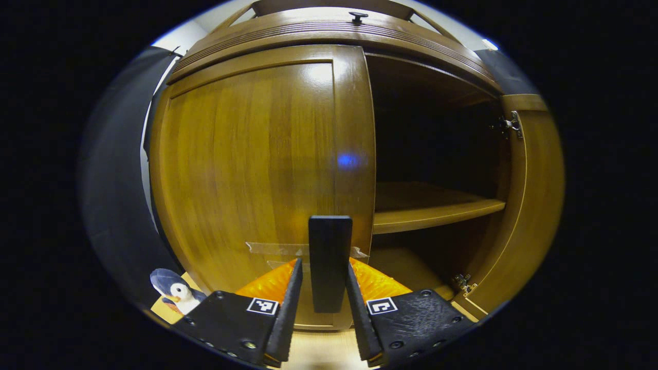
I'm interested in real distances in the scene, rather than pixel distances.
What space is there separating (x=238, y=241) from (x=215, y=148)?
0.109 meters

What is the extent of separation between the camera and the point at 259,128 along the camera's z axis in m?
0.119

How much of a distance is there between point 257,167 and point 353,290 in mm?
126

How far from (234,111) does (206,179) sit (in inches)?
3.01

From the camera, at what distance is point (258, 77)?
104mm

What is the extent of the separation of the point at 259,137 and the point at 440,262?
1.597 feet

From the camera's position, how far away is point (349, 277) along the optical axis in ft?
0.324

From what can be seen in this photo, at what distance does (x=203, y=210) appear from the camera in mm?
136

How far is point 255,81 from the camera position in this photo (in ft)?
0.346

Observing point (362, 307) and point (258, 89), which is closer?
point (362, 307)

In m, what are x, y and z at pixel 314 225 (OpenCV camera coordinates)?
(-0.009, 0.031, 0.112)

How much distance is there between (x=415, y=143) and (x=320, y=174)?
0.370 meters

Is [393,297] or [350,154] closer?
[393,297]

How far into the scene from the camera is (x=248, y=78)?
104 millimetres

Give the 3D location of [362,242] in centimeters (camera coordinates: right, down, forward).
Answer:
(3.2, 5.8, 13.8)

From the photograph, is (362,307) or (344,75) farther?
(344,75)

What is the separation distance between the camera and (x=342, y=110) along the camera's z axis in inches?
4.56

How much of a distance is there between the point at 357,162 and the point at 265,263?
0.151 meters

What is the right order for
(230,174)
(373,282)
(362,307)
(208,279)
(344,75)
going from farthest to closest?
(208,279) → (230,174) → (344,75) → (373,282) → (362,307)

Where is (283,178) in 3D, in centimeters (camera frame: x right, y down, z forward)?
(-3.6, -0.8, 13.1)

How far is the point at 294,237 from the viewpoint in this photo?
0.473 ft

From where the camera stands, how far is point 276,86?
10.9cm

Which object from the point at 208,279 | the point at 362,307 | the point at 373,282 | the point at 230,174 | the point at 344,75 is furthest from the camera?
the point at 208,279
